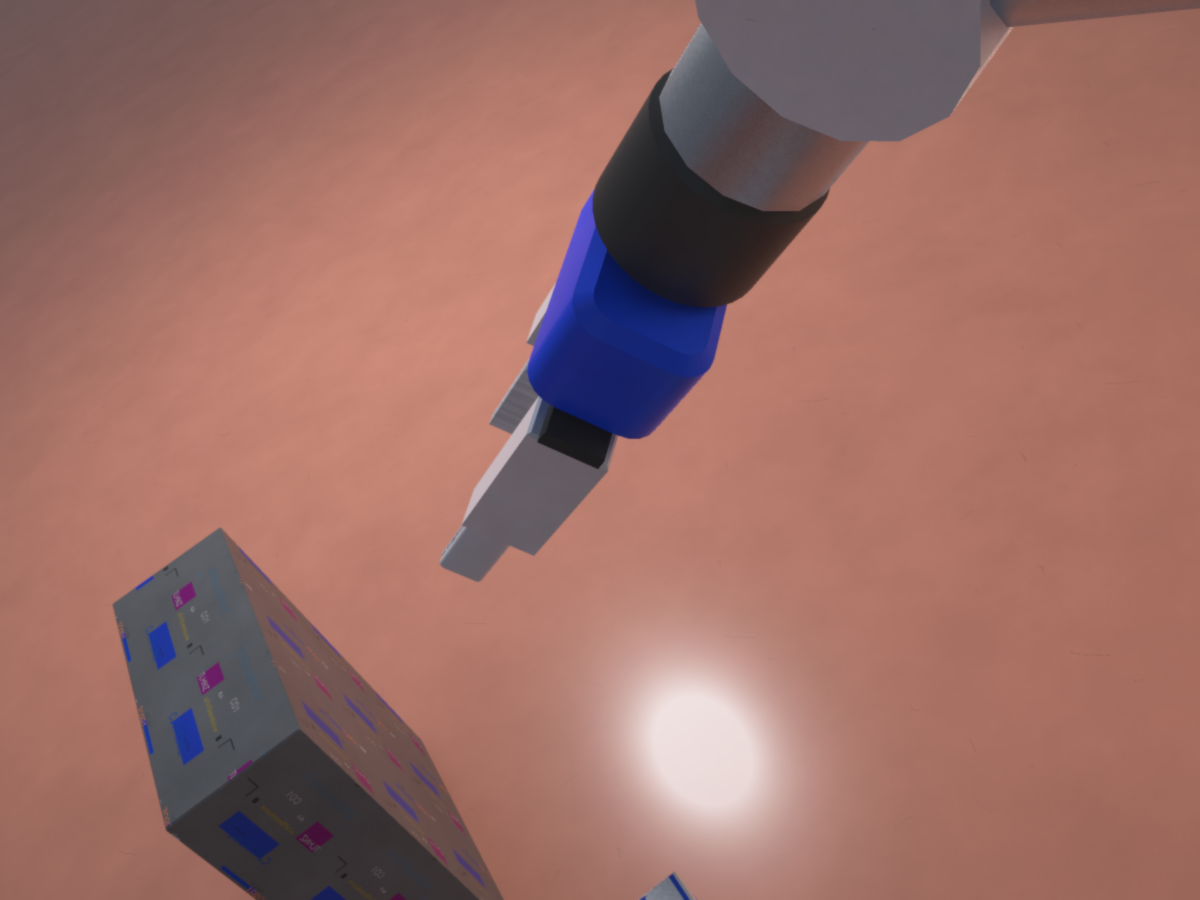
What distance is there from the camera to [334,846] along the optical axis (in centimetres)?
51.8

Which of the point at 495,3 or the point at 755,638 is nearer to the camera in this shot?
the point at 755,638

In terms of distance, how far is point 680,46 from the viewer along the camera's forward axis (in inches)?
48.76

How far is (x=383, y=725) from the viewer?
649 mm

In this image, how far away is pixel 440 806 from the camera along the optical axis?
2.108 ft

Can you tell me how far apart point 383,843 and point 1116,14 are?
1.441ft

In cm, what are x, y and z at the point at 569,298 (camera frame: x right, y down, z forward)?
(-0.8, -4.1, 33.4)

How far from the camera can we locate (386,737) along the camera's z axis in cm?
63.4

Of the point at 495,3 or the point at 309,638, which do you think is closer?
the point at 309,638

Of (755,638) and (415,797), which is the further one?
(755,638)

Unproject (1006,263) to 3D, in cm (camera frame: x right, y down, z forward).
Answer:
(26.7, -12.2, 80.6)

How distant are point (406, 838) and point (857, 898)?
204 millimetres

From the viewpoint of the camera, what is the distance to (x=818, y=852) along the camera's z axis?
0.58 meters

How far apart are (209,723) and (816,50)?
0.38 meters

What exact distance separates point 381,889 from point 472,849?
0.350 ft

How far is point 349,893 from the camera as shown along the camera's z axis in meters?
0.54

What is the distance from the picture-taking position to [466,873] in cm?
58.8
